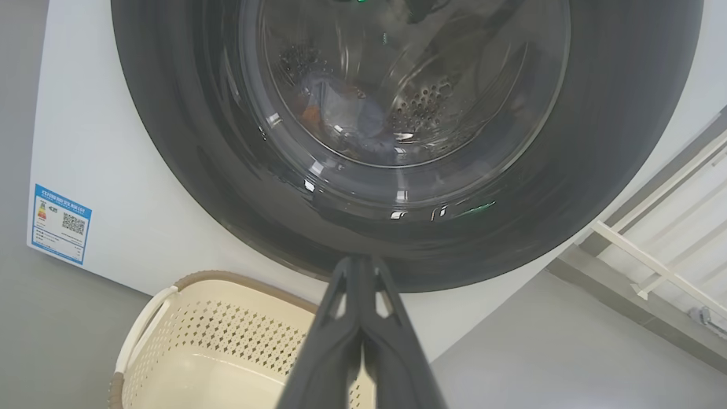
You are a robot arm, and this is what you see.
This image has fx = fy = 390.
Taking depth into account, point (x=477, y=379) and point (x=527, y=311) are 0.386 m apart.
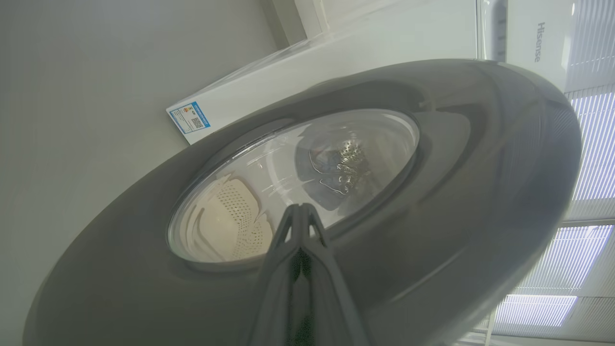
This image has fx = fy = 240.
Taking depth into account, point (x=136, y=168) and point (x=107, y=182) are 0.070 m apart.
